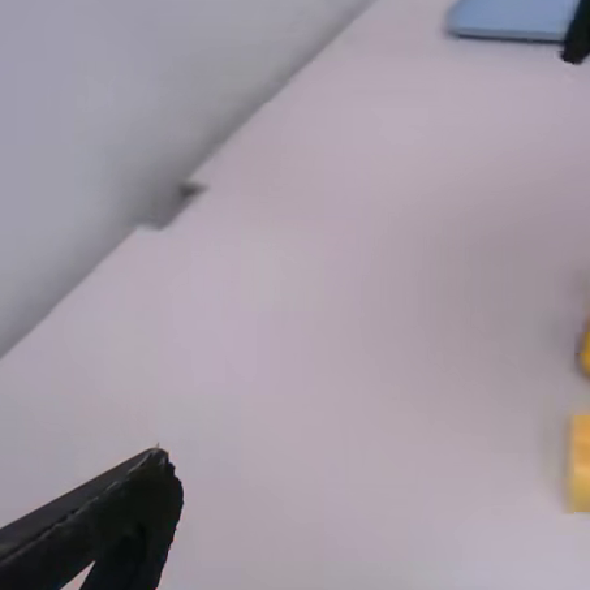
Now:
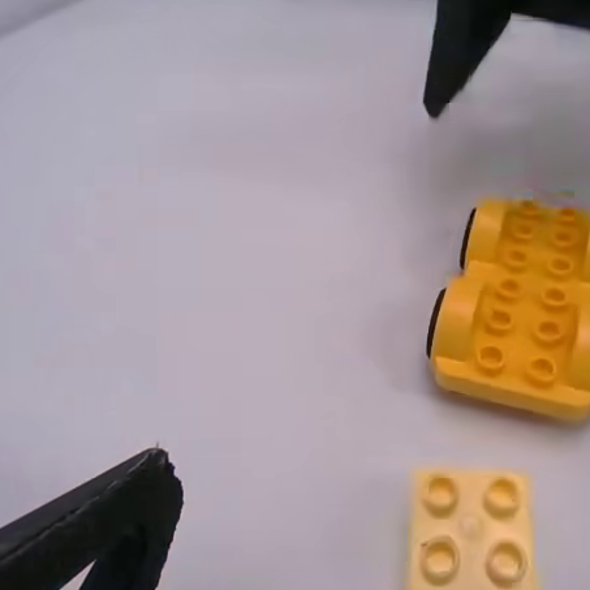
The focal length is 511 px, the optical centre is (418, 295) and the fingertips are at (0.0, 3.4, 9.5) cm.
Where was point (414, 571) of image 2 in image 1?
[573, 457]
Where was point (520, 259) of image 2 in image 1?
out of view
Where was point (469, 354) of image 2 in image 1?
out of view
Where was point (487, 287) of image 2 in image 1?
out of view
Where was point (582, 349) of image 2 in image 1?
out of view
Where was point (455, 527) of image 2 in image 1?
out of view
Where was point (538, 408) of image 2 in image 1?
out of view
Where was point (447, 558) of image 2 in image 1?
out of view
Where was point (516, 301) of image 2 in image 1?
out of view
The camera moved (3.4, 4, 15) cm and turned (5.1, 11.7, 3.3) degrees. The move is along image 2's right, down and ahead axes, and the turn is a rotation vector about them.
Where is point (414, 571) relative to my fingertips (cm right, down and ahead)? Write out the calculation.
Same point in image 1: (573, 457)
Lens distortion: small
With the camera's turn undone = (573, 457) rotated by (-5.1, -11.7, -3.3) degrees = (477, 494)
Disparity in y = 494 - 571 = -77 px
Pixels from centre = 494 - 295 = 199 px
Depth = (focal length * move down - pixels from centre * move ahead) / disparity = (511 * 4 - 199 * 15) / (-77) = (2044 - 2985) / (-77) = -941 / (-77) = 12.2 cm
Right of the camera = (x - centre x) * depth / focal length = (414 - 418) * 12.2 / 511 = -0.1 cm
Down from the camera = (y - centre y) * depth / focal length = (571 - 295) * 12.2 / 511 = 6.6 cm
Offset = (right, down, depth) - fingertips = (-0.1, 6.6, 12.2) - (0.0, 3.4, 9.5) = (-0.1, 3.2, 2.7) cm
Would closing now pinch that exact spot? no
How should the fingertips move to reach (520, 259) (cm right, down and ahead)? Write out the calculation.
Same point in image 1: out of view, so can't triangulate
Depth: about 19.5 cm
Right of the camera = (x - centre x) * depth / focal length = (520 - 418) * 19.5 / 511 = 3.9 cm
Down from the camera = (y - centre y) * depth / focal length = (259 - 295) * 19.5 / 511 = -1.4 cm
Offset = (right, down, depth) - fingertips = (3.9, -1.4, 19.5) - (0.0, 3.4, 9.5) = (3.9, -4.8, 10.0) cm
Would closing now pinch that exact spot? no
